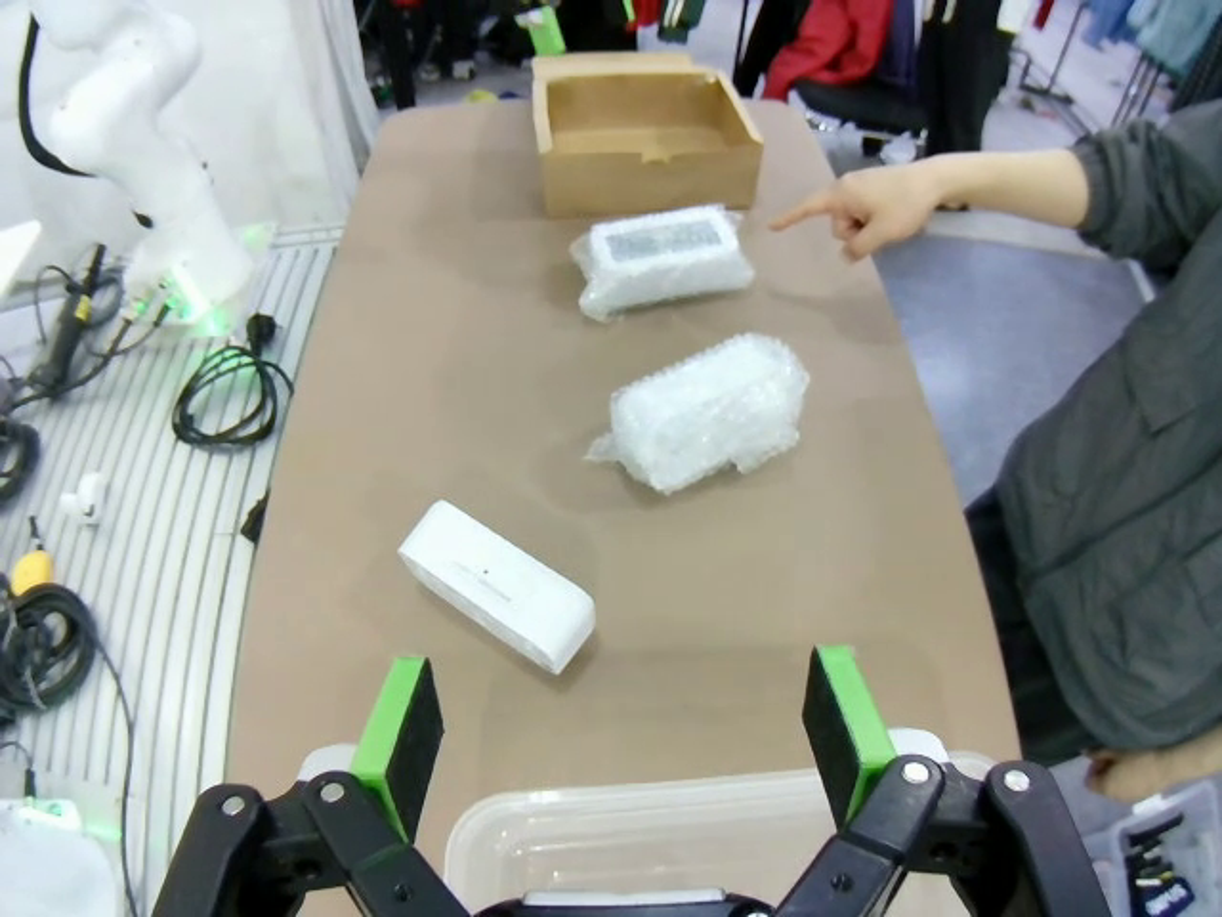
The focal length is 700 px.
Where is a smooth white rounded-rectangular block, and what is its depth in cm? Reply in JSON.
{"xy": [510, 593], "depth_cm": 43.7}
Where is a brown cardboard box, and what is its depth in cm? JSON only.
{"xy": [638, 132], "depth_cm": 84.2}
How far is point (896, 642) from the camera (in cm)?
49.3
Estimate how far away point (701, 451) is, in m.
0.519
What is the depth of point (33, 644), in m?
0.560
